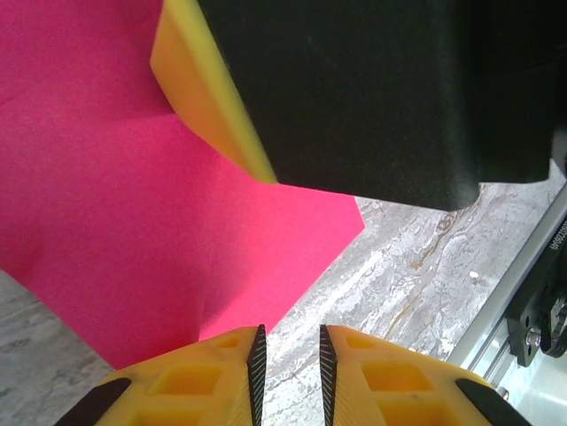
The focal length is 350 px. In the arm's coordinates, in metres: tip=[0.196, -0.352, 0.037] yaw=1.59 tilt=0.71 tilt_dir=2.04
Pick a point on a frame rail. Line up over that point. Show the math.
Frame rail: pixel (524, 265)
Going straight down, the gripper lands at: (244, 311)
Error right in the picture ≈ 0.245 m
Error up in the picture ≈ -0.034 m (as if seen from straight overhead; perspective puts the point's pixel above the landing spot)
Picture right, in the arm's axes = (cos(yaw), sin(yaw)) = (cos(1.59), sin(1.59)) = (-0.019, 1.000)
Picture up, in the arm's axes = (-sin(yaw), cos(yaw)) = (-1.000, -0.019)
Move = error right · picture right + error up · picture up = 0.245 · (-0.019, 1.000) + (-0.034) · (-1.000, -0.019) = (0.029, 0.246) m
New position = tip + move = (0.196, -0.352) + (0.029, 0.246) = (0.225, -0.106) m
Distance to move = √(0.029² + 0.246²) = 0.248 m
Already lined up (within 0.02 m)? 0.248 ≥ 0.02, so no
